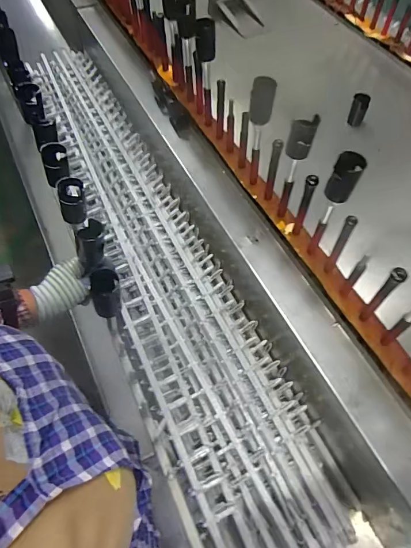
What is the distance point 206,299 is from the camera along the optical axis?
0.829 m

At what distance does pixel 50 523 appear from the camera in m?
0.248

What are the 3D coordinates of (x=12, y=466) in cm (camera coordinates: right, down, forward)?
(-12.9, 12.9, 25.8)

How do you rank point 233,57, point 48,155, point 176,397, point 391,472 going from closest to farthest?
1. point 391,472
2. point 48,155
3. point 176,397
4. point 233,57

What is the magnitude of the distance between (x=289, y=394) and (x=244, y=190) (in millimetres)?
421

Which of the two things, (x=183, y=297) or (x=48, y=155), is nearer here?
(x=48, y=155)

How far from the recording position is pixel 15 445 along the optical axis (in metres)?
0.271

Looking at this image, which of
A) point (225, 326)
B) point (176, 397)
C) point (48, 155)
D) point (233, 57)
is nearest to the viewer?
point (48, 155)

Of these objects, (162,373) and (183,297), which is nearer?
(162,373)

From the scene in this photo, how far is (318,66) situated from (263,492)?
1065 millimetres

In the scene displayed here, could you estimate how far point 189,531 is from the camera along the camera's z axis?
0.477 m

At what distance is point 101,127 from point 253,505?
100.1 centimetres

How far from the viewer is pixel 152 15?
3.117 feet

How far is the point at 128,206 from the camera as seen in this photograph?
97.0cm

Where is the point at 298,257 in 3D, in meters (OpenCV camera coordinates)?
(0.175, -0.032, 0.726)

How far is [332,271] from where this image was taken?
0.694 meters

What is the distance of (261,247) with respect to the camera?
76.2 cm

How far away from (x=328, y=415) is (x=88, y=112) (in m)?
1.022

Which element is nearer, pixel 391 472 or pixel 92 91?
pixel 391 472

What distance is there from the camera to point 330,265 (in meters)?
0.694

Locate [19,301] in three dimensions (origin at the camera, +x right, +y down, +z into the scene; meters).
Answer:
(-0.264, 0.040, 0.545)

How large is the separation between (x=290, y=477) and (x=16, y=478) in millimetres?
536
